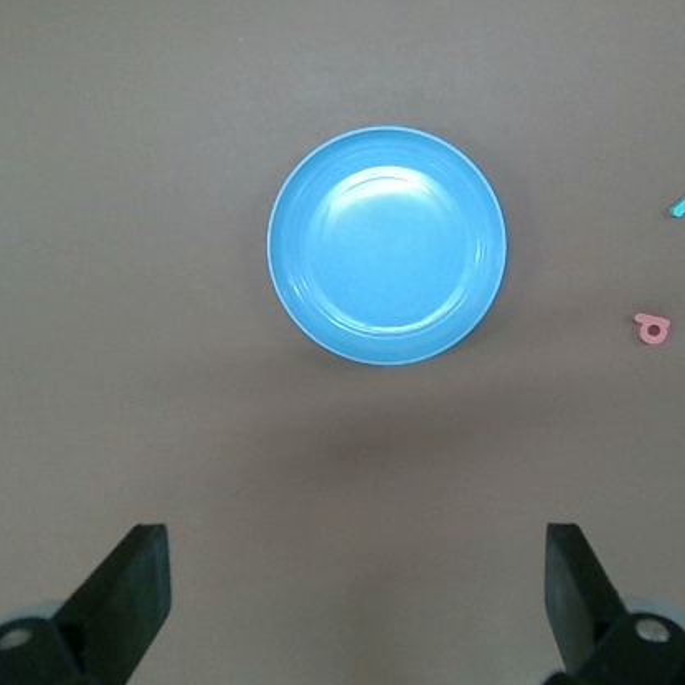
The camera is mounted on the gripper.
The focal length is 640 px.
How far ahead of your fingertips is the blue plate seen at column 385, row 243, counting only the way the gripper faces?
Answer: Roughly 0.390 m.
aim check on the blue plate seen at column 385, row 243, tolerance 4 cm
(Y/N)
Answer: N.
